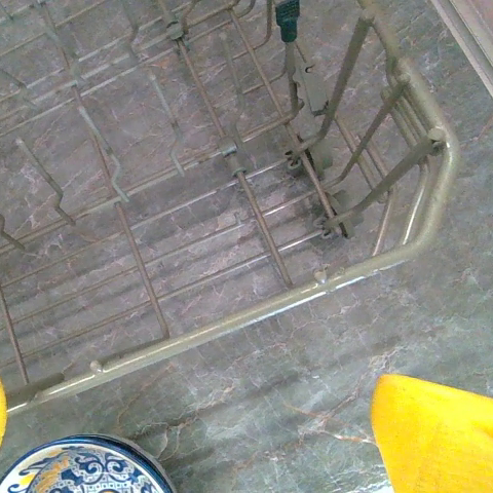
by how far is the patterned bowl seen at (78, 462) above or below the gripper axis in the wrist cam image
16.8 centimeters down.
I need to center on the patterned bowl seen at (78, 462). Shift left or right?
Left.
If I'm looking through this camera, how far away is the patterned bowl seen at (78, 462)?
~25.8 centimeters.
